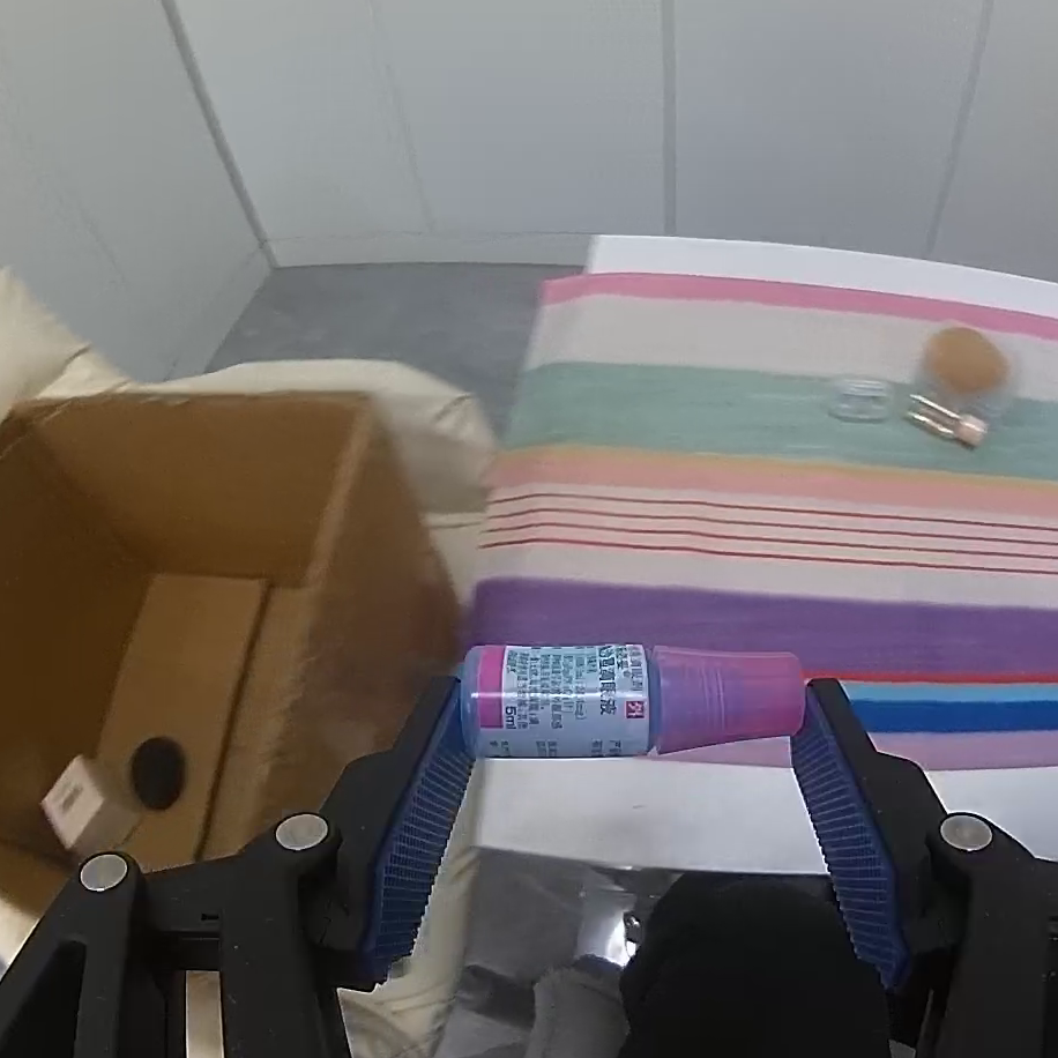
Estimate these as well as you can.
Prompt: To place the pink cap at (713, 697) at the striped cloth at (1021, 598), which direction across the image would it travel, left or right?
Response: right

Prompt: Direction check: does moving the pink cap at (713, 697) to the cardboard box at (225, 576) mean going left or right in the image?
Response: left

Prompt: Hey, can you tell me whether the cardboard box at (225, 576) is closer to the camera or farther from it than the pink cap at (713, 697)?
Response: farther

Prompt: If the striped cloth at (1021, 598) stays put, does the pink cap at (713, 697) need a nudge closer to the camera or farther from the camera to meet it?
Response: farther

